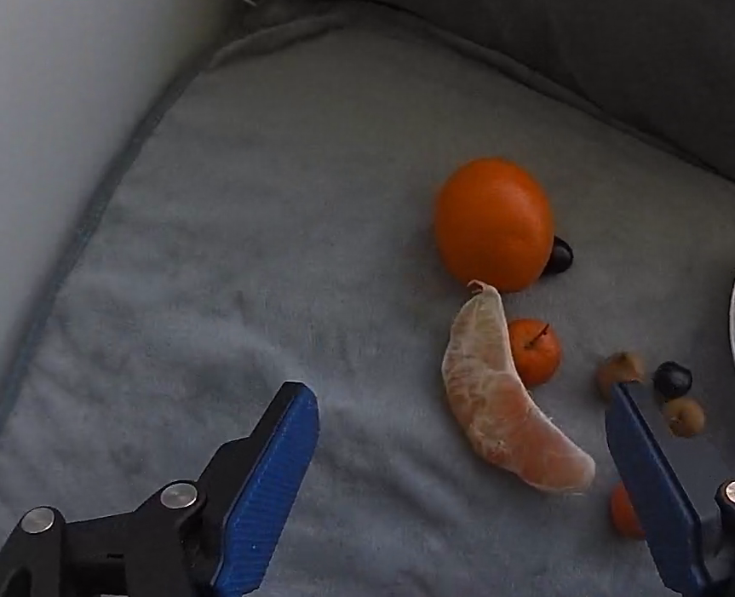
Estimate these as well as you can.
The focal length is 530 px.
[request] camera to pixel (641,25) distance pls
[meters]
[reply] 0.266
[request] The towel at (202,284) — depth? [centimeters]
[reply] 28.0
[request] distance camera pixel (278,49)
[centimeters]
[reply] 34.9
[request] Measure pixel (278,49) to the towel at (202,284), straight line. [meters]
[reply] 0.186
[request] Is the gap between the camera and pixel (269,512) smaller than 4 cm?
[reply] no
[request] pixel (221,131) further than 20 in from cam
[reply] no
